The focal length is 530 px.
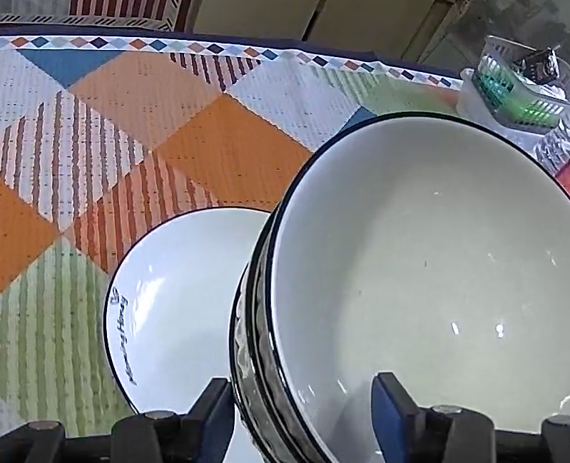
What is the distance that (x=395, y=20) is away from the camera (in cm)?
147.5

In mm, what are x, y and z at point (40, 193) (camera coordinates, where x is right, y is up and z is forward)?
(-204, 34, 412)

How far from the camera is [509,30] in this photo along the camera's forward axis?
3.457 feet

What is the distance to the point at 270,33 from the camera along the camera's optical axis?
142.4 cm

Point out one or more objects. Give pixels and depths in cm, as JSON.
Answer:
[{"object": "green basket", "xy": [514, 90], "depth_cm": 57.8}]

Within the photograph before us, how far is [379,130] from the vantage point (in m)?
0.153

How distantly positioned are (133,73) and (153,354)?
1.071 ft

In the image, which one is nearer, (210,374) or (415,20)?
(210,374)

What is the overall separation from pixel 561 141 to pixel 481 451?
0.589m

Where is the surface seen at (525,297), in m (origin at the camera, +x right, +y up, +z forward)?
(0.080, -0.021, 0.165)

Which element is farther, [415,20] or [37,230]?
[415,20]

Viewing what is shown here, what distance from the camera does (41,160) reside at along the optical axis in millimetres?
433

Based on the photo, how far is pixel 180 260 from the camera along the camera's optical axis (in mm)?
374

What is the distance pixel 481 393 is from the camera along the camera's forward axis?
15.8 centimetres

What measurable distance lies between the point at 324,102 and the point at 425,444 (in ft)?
1.772

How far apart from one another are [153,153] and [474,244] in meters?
0.367

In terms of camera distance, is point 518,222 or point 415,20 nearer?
point 518,222

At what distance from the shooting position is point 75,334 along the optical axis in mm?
354
